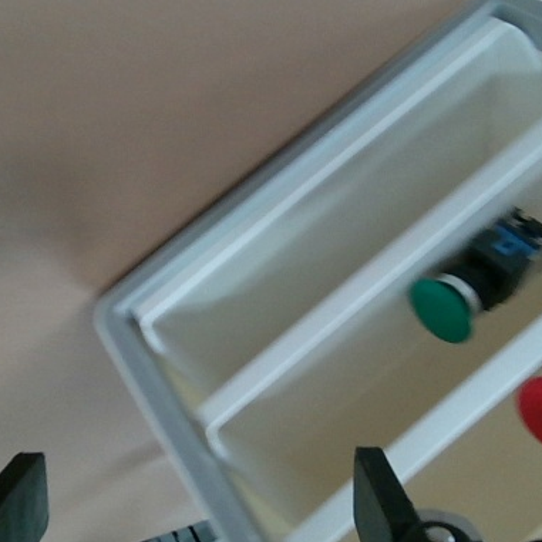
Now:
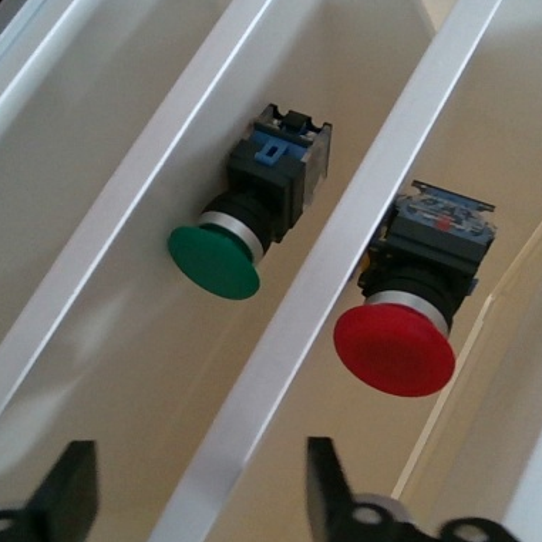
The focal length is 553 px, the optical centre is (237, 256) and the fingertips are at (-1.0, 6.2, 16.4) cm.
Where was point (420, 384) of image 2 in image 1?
out of view
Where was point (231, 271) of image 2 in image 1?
[449, 319]
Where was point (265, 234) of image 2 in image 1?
[485, 302]
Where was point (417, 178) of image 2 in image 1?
out of view
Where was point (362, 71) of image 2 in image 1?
out of view
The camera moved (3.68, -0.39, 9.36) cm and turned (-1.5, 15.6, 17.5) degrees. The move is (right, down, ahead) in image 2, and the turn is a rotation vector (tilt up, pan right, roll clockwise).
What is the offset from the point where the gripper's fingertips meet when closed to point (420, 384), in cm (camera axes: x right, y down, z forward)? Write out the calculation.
Match in image 1: out of view, so can't triangulate
Estimated depth ≈ 18.2 cm
Right of the camera = (x − centre x) × depth ÷ focal length = (420 − 237) × 18.2 ÷ 553 = 6.0 cm
Down from the camera = (y − centre y) × depth ÷ focal length = (384 − 256) × 18.2 ÷ 553 = 4.2 cm
From the fingertips = (right, down, depth) − fingertips = (6.0, 4.2, 18.2) − (-1.0, 6.2, 16.4) = (7.0, -2.0, 1.8) cm
Between the fingers? no
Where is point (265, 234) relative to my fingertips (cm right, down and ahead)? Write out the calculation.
Match in image 1: (485, 302)
Lens distortion: small
Without the rotation = (485, 302) rotated by (1.5, -15.6, -17.5) degrees = (322, 236)
Parallax in x = 322 − 265 = 57 px
Pixels from centre = 322 − 237 = 85 px
Depth = (focal length × move right − pixels from centre × move ahead) ÷ parallax = (553 × 3.68 − 85 × 9.36) ÷ 57 = (2035.04 − 795.6) ÷ 57 = 1239.44 ÷ 57 = 21.7 cm
Right of the camera = (x − centre x) × depth ÷ focal length = (265 − 237) × 21.7 ÷ 553 = 1.1 cm
Down from the camera = (y − centre y) × depth ÷ focal length = (234 − 256) × 21.7 ÷ 553 = -0.9 cm
From the fingertips = (right, down, depth) − fingertips = (1.1, -0.9, 21.7) − (-1.0, 6.2, 16.4) = (2.1, -7.1, 5.3) cm
Between the fingers? no
